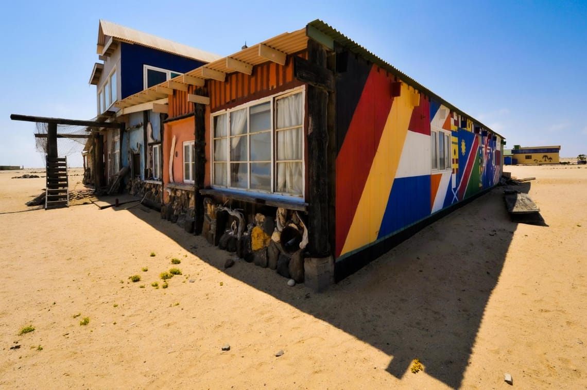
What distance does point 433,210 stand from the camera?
815 centimetres

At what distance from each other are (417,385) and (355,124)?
12.2ft

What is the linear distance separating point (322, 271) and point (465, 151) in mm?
9445

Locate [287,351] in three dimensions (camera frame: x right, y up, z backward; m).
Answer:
(-0.06, -1.65, -3.00)

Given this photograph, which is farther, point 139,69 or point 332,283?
point 139,69

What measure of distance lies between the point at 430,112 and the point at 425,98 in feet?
1.97

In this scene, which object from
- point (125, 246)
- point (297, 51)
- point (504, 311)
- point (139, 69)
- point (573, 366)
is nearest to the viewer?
point (573, 366)

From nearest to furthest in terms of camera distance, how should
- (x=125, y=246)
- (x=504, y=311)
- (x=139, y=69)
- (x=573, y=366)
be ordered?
1. (x=573, y=366)
2. (x=504, y=311)
3. (x=125, y=246)
4. (x=139, y=69)

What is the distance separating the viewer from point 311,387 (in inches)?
97.7

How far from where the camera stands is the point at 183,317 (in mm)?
3707

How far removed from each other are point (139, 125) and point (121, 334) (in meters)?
10.8

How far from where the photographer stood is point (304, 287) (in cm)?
443

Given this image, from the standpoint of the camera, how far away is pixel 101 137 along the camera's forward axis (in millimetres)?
16672

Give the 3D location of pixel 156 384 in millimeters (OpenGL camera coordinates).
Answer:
(-1212, -1682, -2512)

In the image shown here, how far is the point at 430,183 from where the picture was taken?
25.7 ft

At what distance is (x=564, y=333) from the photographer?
3.21 m

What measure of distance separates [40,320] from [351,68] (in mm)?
5674

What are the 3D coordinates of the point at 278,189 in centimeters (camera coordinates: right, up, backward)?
(-26, 10, -511)

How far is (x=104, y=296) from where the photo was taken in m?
4.24

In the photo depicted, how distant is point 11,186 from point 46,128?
11157 millimetres

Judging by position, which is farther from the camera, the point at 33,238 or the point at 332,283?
the point at 33,238

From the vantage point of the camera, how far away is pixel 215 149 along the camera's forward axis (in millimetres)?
6934

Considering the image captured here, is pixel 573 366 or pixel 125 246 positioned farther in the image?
pixel 125 246
